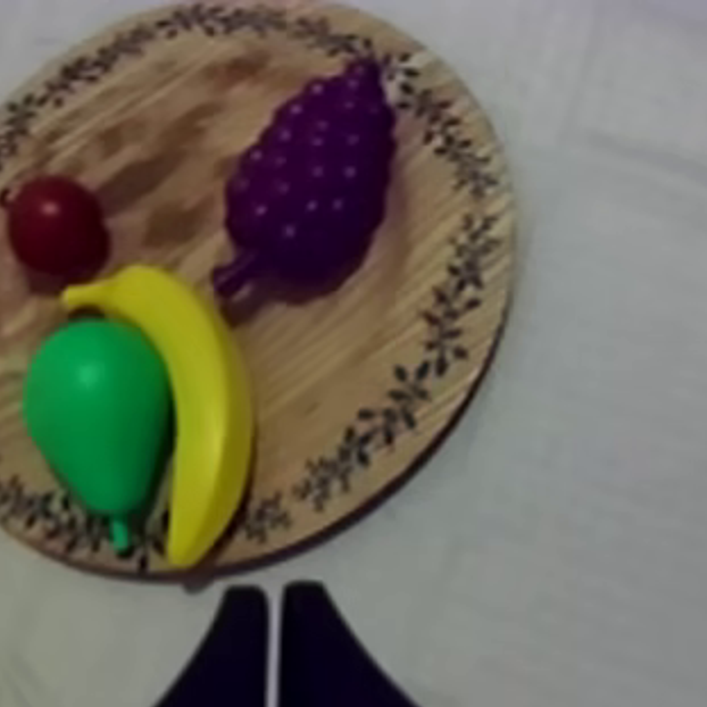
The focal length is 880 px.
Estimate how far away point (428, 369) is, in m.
0.38
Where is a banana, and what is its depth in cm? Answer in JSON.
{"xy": [146, 298], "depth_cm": 39.6}
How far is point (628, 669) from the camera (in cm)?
33.2
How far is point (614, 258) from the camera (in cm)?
37.8
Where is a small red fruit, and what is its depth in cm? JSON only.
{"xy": [55, 226], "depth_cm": 41.6}
